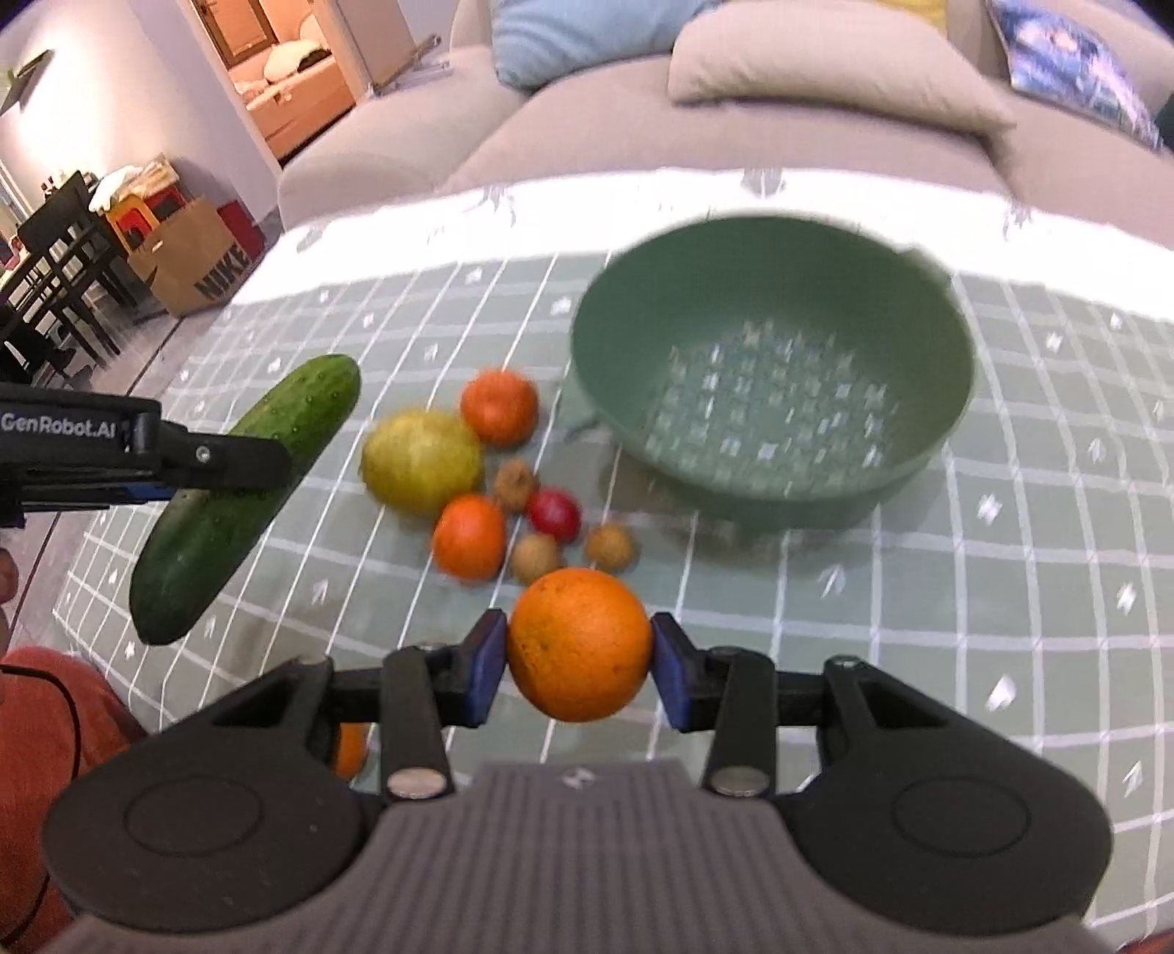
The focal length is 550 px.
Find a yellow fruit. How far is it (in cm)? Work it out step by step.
Location: (422, 459)
Edge pixels: (360, 462), (482, 462)
Size in pixels = 482 − 360 = 122 px
Actual size ≈ 6.7 cm
Depth = focal length × actual size / size in pixels = 550 × 6.7 / 122 = 30.2 cm
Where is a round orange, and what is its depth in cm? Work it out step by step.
Location: (499, 402)
Edge pixels: (474, 379), (530, 435)
Size in pixels = √((530 − 474)² + (435 − 379)²) = 79 px
Actual size ≈ 4.7 cm
Depth = focal length × actual size / size in pixels = 550 × 4.7 / 79 = 32.7 cm
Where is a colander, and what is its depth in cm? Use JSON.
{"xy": [784, 365], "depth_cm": 31.9}
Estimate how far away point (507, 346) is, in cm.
38.7
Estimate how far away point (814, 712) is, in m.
0.086
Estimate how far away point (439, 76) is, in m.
0.767
